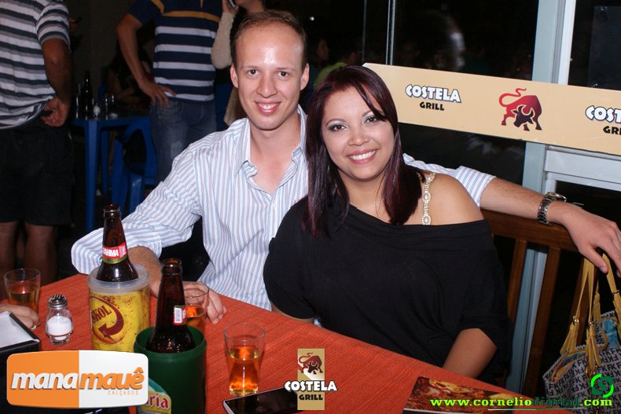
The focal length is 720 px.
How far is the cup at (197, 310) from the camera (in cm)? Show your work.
Edges: (199, 288), (201, 331)
Actual size ≈ 8.4 cm
Size in the image = √((201 - 199)² + (331 - 288)²) = 43 px
Depth = focal length × actual size / size in the image = 720 × 8.4 / 43 = 140.7 cm
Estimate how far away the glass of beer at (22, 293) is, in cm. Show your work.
Edges: (37, 269), (37, 312)
Actual size ≈ 8.5 cm
Size in the image = 312 - 269 = 43 px
Depth = focal length × actual size / size in the image = 720 × 8.5 / 43 = 142.3 cm
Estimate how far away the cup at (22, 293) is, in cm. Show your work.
Edges: (35, 269), (35, 311)
Actual size ≈ 8.4 cm
Size in the image = 311 - 269 = 42 px
Depth = focal length × actual size / size in the image = 720 × 8.4 / 42 = 144.0 cm
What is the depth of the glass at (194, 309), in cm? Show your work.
Edges: (197, 287), (197, 329)
Actual size ≈ 8.1 cm
Size in the image = 329 - 287 = 42 px
Depth = focal length × actual size / size in the image = 720 × 8.1 / 42 = 138.9 cm
